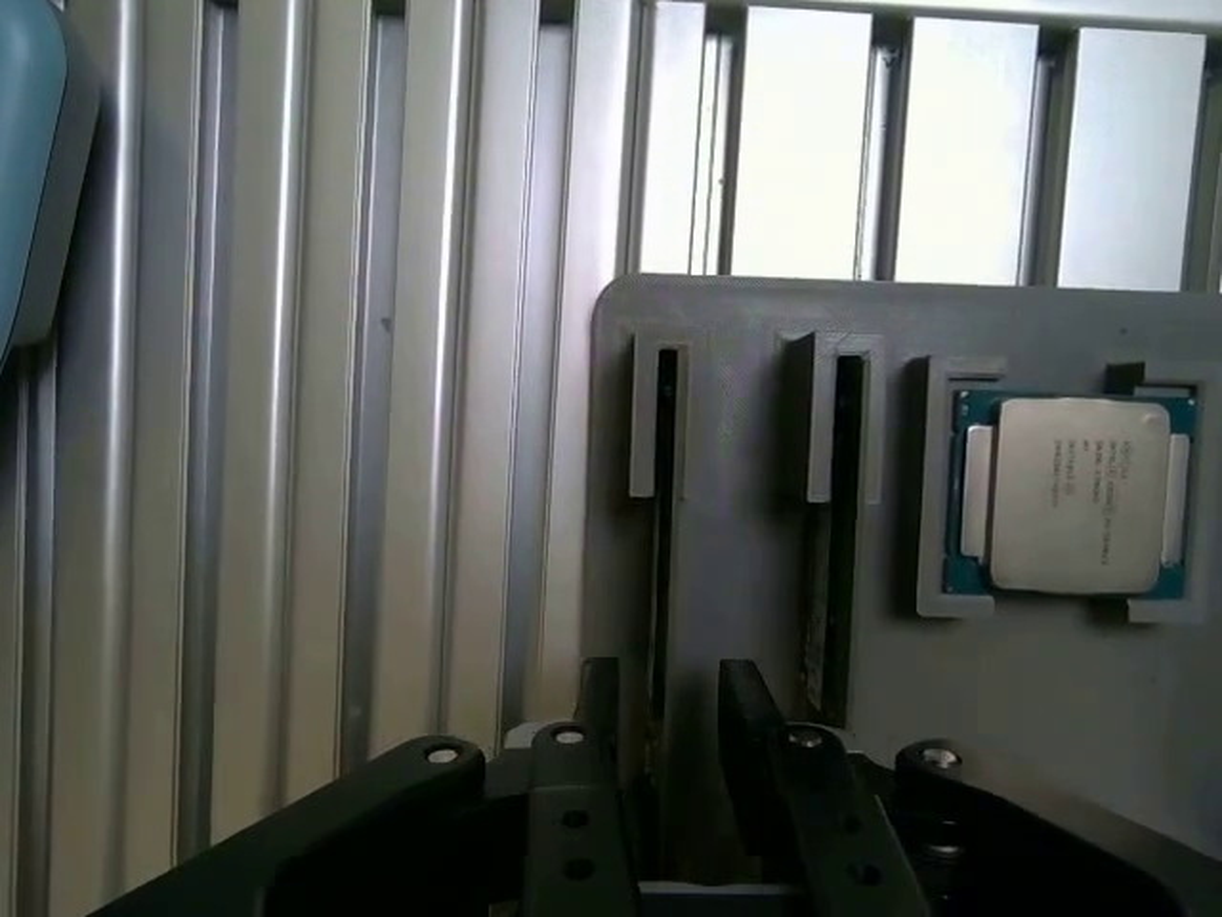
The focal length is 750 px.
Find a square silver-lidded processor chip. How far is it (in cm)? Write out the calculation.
Position in the image: (1079, 469)
Endpoints: (1072, 592), (1086, 400)
Apparent span = sqrt((1086 - 1072)^2 + (592 - 400)^2) = 193 px
Actual span: about 4.2 cm
Depth = focal length * actual span / apparent span = 750 * 4.2 / 193 = 16.3 cm
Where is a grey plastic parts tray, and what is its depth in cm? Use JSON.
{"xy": [770, 415], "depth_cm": 17.6}
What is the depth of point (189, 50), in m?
0.181
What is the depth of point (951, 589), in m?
0.167
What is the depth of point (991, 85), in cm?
18.0
